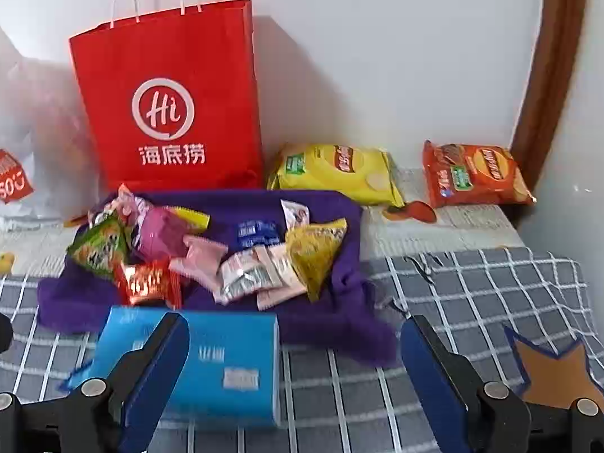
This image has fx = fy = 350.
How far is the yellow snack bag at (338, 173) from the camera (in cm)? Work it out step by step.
True span ≈ 16.4 cm
Edge pixels: (277, 167), (391, 179)
Apparent span = √((391 - 277)² + (179 - 167)²) = 115 px
Distance = focal length × true span / apparent span = 350 × 16.4 / 115 = 49.9 cm
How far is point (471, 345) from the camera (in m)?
0.30
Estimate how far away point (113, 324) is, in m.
0.26
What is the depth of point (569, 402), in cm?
23.3
